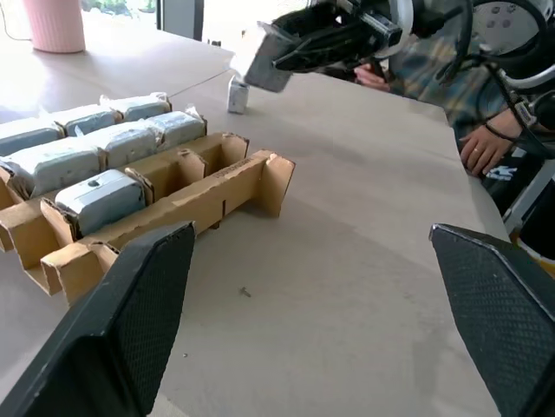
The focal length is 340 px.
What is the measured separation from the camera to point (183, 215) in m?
0.21

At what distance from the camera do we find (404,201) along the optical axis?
1.111ft

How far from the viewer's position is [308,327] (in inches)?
7.67

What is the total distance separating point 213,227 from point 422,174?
0.27 m

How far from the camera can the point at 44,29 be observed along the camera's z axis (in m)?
0.47

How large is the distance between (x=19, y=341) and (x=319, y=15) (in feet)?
1.03

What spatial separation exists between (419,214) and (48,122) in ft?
1.04

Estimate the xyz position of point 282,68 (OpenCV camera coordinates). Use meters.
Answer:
(0.003, -0.131, 0.310)

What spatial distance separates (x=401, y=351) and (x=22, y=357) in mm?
190

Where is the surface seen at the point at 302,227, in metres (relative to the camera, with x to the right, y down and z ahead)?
(0.019, 0.013, 0.272)

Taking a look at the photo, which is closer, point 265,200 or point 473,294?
point 473,294

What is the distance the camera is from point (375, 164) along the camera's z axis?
396mm

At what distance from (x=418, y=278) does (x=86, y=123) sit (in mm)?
271

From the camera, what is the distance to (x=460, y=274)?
0.281 ft

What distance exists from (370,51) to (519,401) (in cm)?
29.0

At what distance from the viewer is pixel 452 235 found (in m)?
0.09

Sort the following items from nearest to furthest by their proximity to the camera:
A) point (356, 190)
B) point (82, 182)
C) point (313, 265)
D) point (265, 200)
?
point (82, 182)
point (313, 265)
point (265, 200)
point (356, 190)

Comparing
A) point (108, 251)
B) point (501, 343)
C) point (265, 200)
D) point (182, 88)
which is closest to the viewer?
point (501, 343)

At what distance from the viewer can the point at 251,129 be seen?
405 mm

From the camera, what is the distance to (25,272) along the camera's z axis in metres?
0.18

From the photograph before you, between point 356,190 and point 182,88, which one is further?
point 182,88

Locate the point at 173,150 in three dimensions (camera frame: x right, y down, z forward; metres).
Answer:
(-0.077, -0.045, 0.252)

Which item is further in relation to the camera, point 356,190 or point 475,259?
point 356,190
